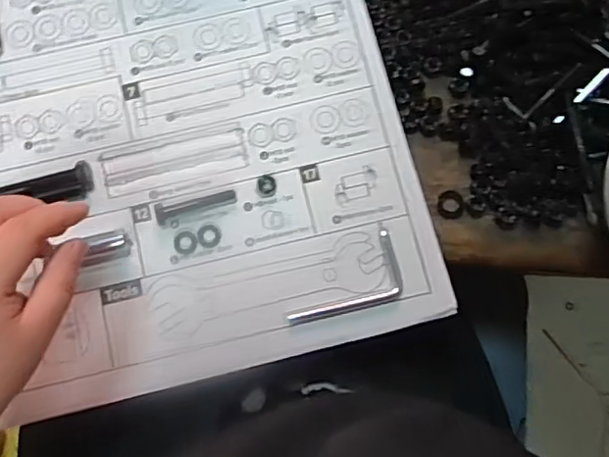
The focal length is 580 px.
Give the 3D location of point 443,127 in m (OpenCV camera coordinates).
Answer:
(0.098, -0.072, 0.416)

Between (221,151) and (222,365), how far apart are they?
14.4 cm

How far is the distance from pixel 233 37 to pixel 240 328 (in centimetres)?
20.5

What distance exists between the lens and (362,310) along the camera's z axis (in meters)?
0.395

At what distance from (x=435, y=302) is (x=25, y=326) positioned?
251mm

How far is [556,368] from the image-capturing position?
3.908 feet

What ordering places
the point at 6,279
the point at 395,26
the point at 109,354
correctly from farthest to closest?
the point at 395,26, the point at 109,354, the point at 6,279

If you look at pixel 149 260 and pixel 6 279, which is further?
pixel 149 260

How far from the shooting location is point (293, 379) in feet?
1.498

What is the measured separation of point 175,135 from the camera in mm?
401

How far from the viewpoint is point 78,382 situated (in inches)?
14.96

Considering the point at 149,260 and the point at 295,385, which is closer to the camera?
the point at 149,260

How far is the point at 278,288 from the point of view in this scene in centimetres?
39.5

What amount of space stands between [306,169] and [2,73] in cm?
22.8

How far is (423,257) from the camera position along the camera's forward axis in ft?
1.314

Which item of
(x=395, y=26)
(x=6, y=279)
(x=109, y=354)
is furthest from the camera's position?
(x=395, y=26)

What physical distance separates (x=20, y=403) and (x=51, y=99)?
0.674ft

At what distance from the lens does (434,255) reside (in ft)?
1.318

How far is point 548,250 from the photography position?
0.418 metres

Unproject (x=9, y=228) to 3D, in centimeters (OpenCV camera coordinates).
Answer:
(-14.4, 0.0, 27.5)

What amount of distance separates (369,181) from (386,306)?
0.085m

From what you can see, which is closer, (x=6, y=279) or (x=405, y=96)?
(x=6, y=279)

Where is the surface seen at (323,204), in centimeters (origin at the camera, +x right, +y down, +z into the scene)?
(1.2, -1.7, 40.2)
